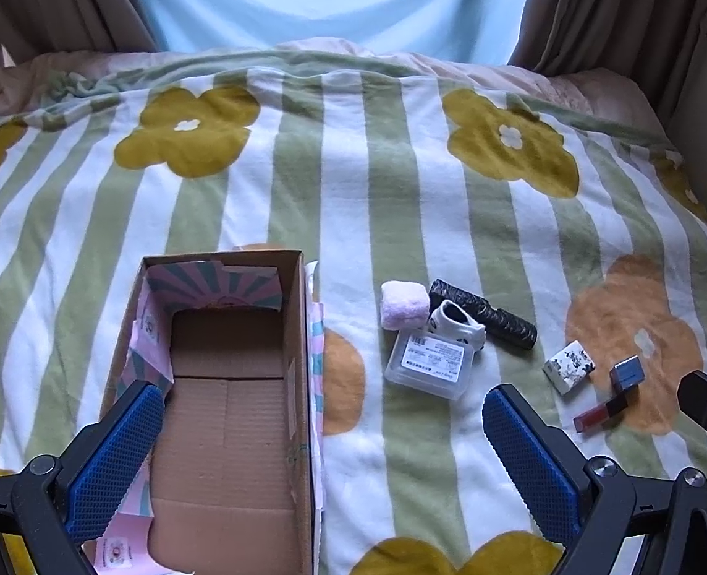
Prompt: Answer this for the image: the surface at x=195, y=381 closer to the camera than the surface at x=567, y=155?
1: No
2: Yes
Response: 2

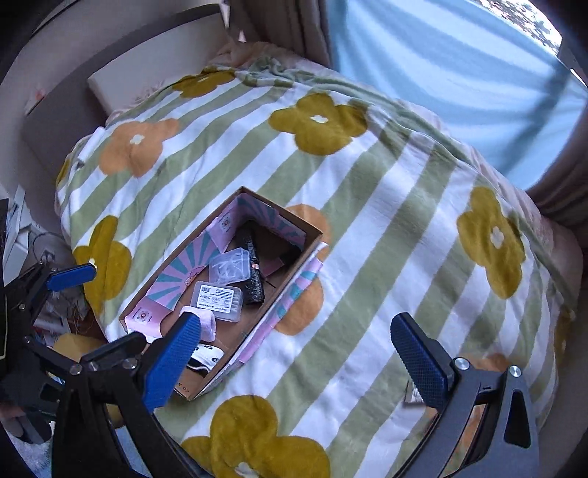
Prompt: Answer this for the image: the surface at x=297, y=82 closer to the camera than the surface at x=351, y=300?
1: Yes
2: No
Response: 2

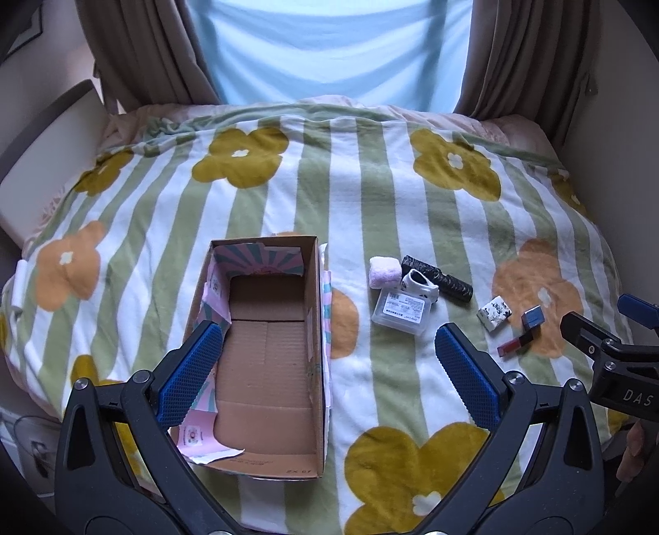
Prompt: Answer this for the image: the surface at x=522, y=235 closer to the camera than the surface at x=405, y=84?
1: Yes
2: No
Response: 1

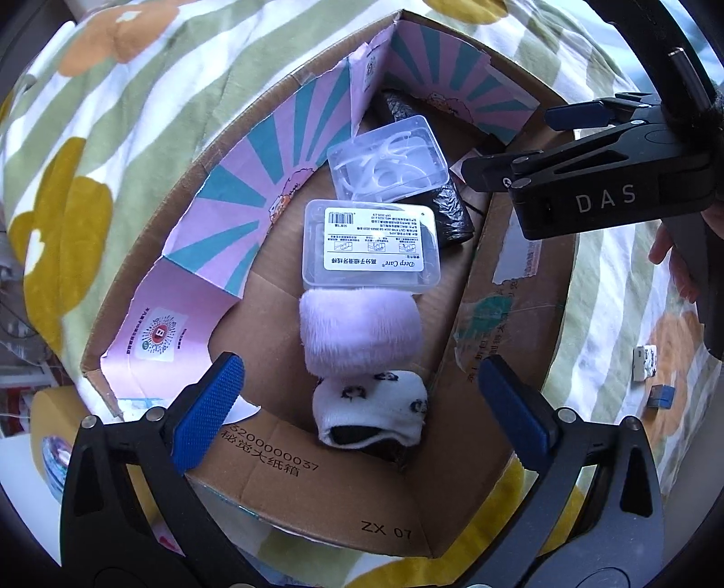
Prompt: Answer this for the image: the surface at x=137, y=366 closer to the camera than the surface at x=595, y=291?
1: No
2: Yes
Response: 2

